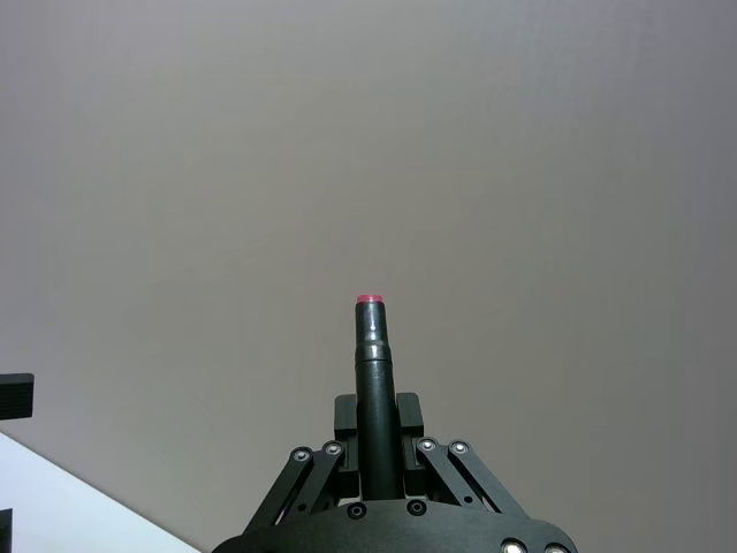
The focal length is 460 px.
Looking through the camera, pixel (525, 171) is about 28.1 centimetres away.
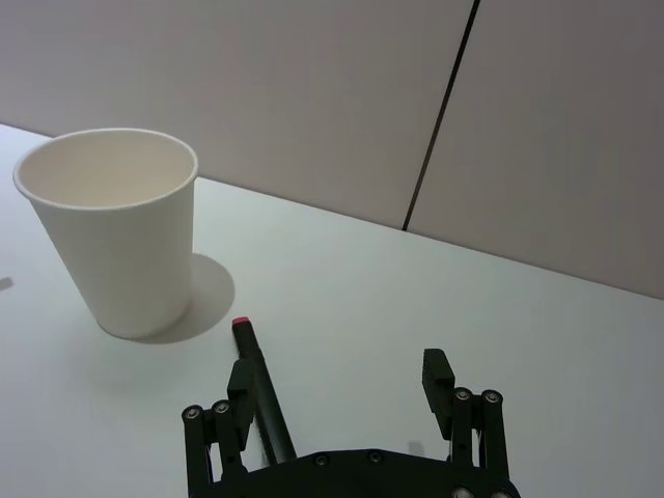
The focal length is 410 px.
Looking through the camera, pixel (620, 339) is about 34.4 centimetres away.
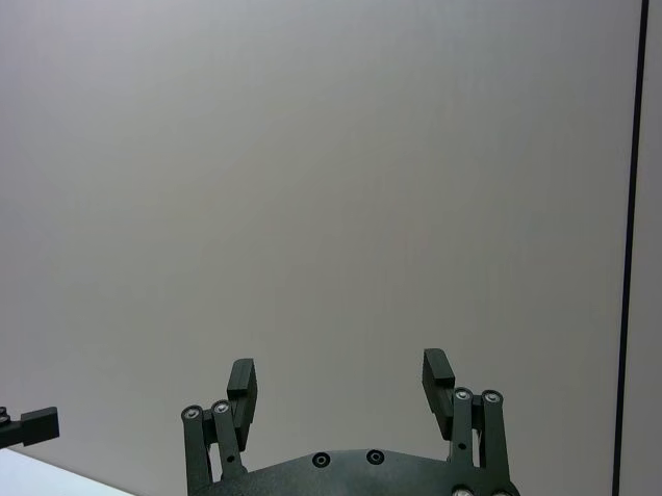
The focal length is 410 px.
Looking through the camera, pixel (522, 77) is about 30.2 centimetres away.
